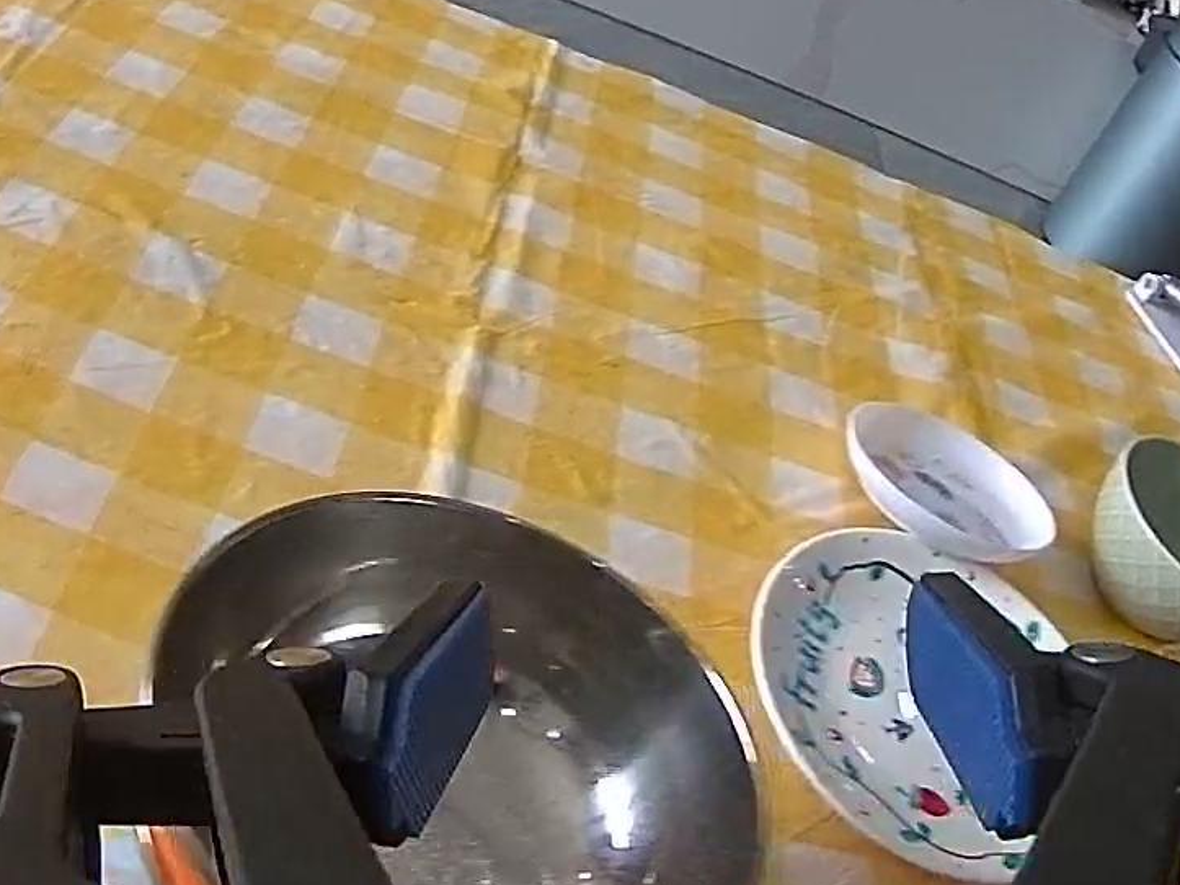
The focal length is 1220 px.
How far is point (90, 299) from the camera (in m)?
0.38
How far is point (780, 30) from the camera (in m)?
1.70
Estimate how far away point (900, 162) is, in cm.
174.9
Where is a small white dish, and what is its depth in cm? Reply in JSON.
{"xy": [1011, 523], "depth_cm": 48.5}
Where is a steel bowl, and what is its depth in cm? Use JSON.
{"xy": [603, 804], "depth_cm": 25.6}
